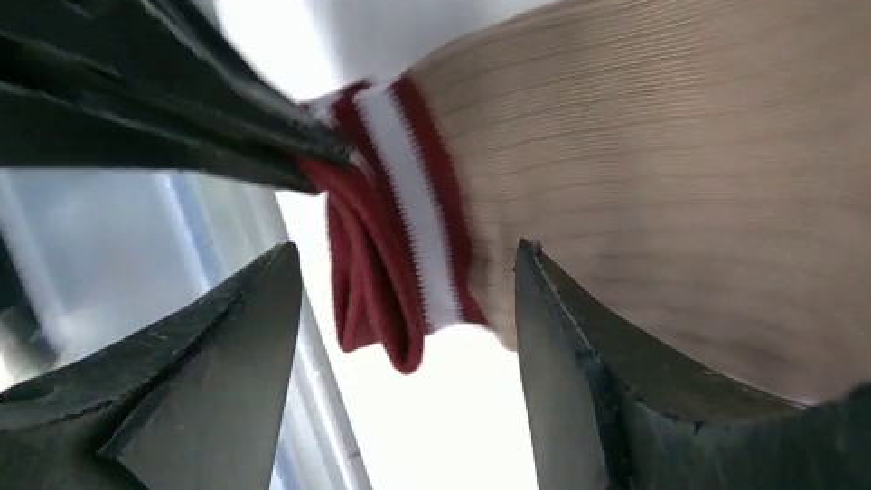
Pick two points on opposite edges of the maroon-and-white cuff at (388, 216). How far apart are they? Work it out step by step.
Actual span: about 7.5 cm
Opposite edges: (359, 83), (421, 360)
Span in the image = sqrt((421 - 359)^2 + (360 - 83)^2) = 284 px
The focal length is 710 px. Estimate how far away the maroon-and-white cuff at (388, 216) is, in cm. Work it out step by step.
Depth = focal length * actual span / span in the image = 710 * 7.5 / 284 = 18.8 cm
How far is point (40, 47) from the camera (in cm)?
11.3
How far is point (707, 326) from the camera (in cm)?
14.7
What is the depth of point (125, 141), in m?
0.13
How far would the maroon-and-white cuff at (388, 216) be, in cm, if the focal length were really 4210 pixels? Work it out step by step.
Depth = focal length * actual span / span in the image = 4210 * 7.5 / 284 = 111.2 cm
